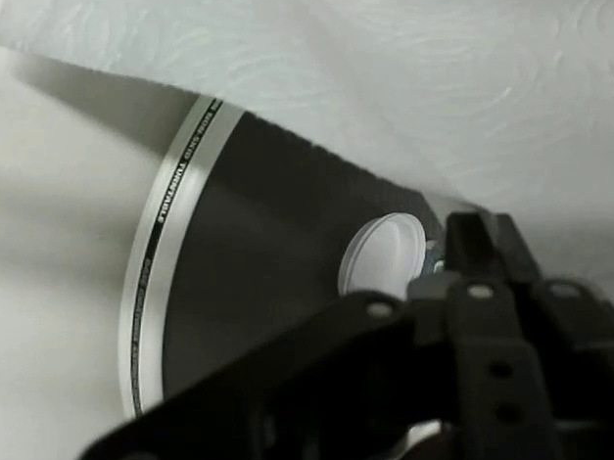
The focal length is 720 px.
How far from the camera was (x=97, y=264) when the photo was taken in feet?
1.335

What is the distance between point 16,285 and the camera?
37.4 centimetres

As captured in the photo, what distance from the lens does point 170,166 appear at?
1.364ft

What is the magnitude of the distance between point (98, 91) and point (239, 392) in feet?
0.986

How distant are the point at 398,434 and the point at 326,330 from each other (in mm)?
25

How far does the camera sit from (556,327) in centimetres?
11.7

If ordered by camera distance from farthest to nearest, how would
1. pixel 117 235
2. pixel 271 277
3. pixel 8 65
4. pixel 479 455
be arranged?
pixel 271 277 > pixel 117 235 > pixel 8 65 > pixel 479 455

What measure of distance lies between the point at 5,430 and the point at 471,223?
33.4cm

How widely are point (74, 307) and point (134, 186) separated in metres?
0.074

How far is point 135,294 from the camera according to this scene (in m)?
0.424

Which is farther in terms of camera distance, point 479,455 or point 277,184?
point 277,184

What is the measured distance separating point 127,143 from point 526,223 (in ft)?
0.881

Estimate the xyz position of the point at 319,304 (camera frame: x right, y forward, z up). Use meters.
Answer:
(0.010, 0.521, -0.054)

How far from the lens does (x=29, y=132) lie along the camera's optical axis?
13.66 inches

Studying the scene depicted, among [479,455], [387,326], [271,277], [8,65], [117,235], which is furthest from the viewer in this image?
[271,277]

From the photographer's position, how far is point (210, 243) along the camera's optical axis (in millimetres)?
430

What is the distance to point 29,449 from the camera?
421mm

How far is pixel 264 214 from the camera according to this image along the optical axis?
1.486 feet

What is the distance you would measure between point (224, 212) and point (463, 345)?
33.3 centimetres

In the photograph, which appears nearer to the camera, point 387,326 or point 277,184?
point 387,326

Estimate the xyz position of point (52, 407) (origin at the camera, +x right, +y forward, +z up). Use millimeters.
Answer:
(-143, 422, -100)

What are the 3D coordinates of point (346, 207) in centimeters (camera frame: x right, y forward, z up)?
(2.8, 51.1, 1.7)

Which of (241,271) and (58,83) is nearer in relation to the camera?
(58,83)
